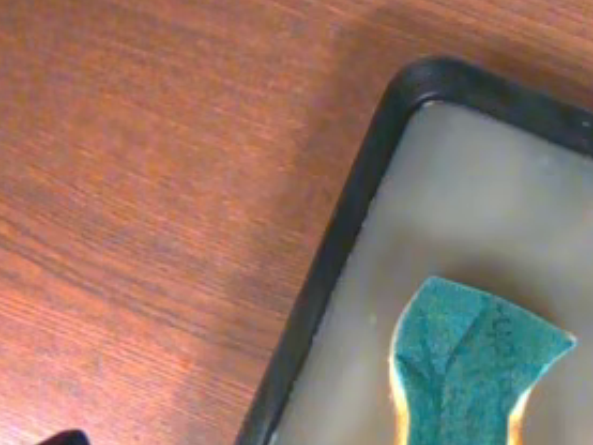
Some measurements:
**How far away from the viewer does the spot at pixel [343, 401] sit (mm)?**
Around 312 mm.

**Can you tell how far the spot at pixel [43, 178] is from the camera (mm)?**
The depth is 366 mm.

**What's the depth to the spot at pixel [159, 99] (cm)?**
36.2 cm from the camera.

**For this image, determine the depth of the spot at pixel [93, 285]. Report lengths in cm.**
Roughly 35.1 cm.

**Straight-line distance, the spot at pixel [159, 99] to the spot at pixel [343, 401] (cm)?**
17.2 cm or so.

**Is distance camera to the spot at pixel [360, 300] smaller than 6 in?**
No.

